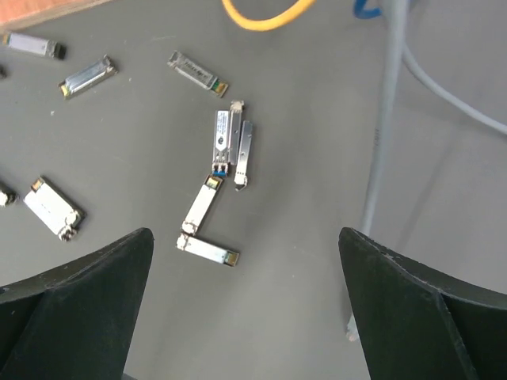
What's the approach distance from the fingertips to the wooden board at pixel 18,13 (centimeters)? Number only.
21.8
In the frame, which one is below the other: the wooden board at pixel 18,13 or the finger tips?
the finger tips
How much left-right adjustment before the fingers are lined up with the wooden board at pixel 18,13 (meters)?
0.204 left
